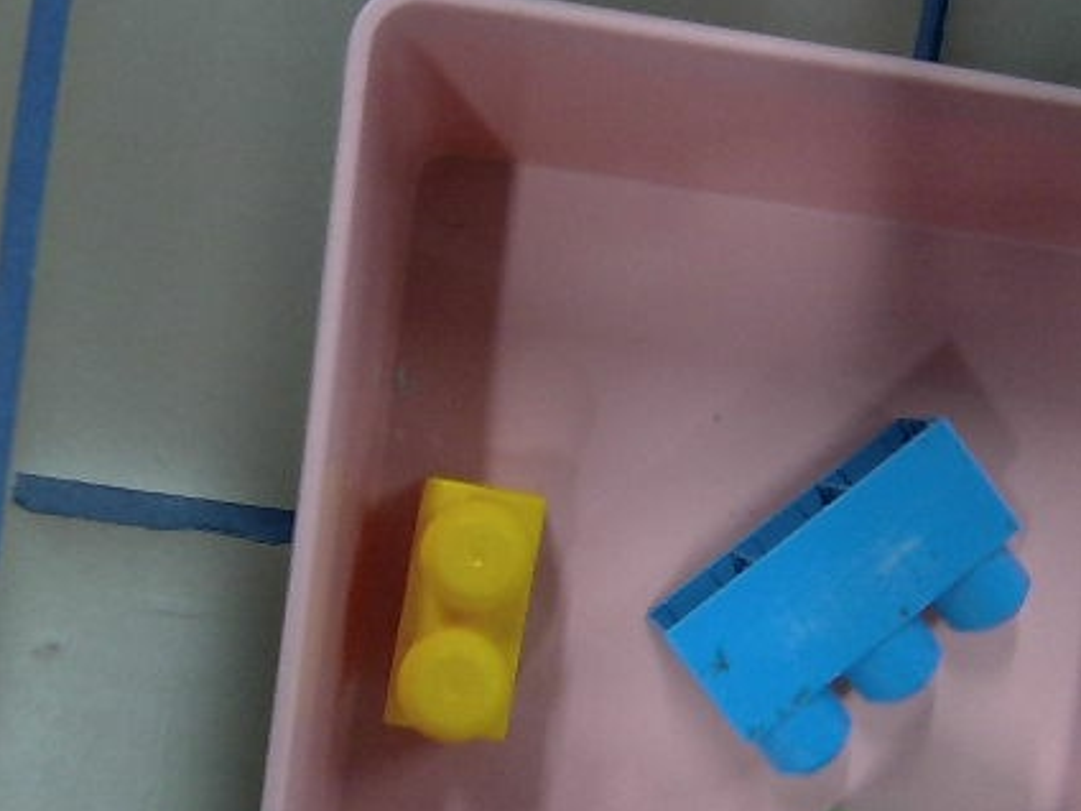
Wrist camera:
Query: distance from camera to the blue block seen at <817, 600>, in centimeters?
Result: 31cm
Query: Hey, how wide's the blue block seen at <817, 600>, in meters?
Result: 0.06m
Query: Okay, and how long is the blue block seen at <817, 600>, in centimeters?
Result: 9cm
